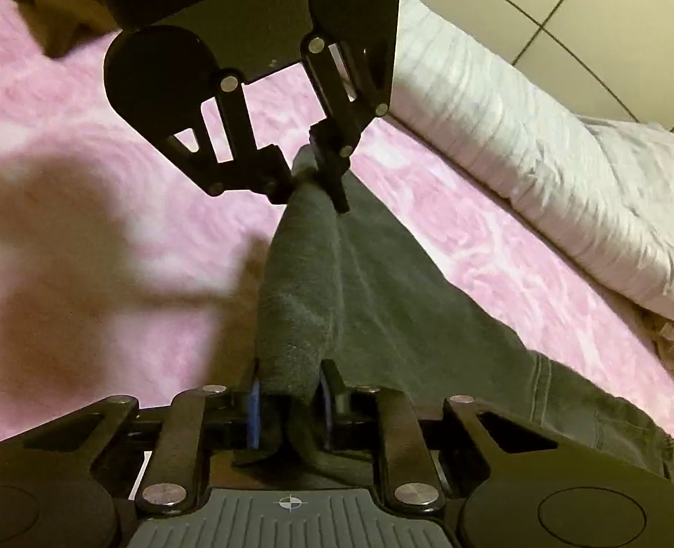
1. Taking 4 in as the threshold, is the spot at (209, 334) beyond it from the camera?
Yes
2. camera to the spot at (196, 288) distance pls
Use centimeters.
26.0 cm
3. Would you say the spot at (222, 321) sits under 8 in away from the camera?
No
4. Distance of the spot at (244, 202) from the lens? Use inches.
13.0 in
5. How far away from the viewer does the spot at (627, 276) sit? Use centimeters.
58.0 cm
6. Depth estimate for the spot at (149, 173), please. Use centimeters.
29.2 cm
